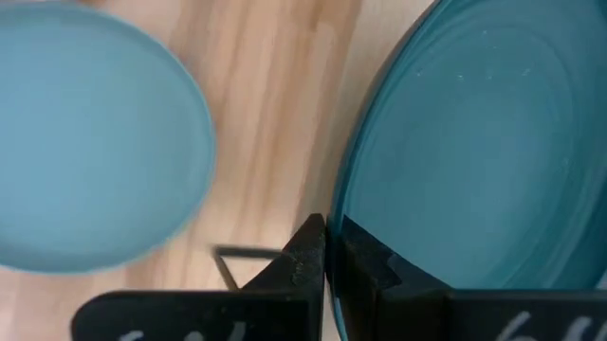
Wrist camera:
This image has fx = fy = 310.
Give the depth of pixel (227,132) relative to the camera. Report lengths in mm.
282
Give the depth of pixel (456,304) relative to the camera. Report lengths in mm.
37
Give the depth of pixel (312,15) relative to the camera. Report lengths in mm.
295
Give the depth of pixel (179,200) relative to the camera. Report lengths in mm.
275
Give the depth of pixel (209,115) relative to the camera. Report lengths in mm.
270
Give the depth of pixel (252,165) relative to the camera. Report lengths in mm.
298
